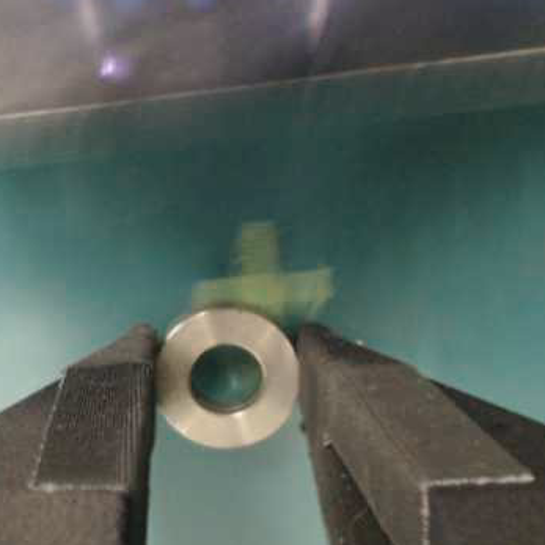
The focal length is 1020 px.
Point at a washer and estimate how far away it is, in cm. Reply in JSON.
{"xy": [209, 329], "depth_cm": 16.9}
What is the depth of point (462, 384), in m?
0.180
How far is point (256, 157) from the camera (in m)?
0.167
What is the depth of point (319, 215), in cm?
17.0
